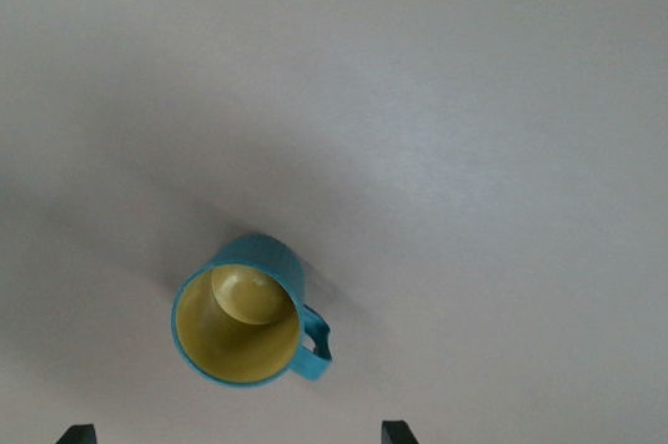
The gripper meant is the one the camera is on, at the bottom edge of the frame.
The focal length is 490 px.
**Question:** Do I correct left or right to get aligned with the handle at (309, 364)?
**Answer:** right

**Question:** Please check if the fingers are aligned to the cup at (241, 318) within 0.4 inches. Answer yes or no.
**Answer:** no

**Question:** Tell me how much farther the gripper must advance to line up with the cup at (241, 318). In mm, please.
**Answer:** 228

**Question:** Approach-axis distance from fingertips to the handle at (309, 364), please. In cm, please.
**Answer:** 16.6

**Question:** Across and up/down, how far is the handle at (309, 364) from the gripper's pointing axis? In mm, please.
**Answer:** right: 38, then down: 35

